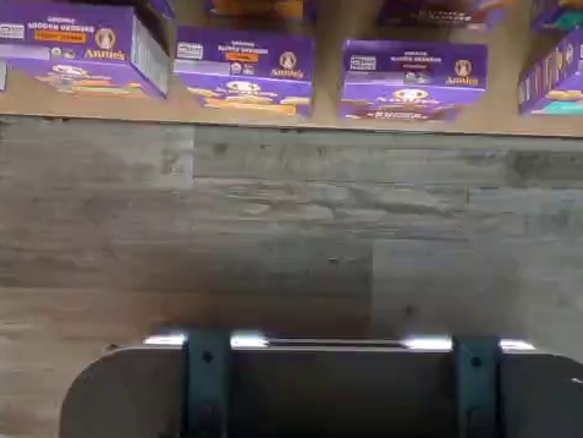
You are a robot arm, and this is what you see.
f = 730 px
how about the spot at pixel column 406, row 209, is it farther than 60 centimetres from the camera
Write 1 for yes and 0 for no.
1
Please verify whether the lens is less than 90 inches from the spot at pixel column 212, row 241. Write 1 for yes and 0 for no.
1
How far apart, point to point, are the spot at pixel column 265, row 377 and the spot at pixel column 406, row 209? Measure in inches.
16.1 inches
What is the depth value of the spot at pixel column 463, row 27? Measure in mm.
917 millimetres
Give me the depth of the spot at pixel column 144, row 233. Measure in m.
1.012 metres
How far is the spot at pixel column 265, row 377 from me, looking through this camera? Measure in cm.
67.1 centimetres
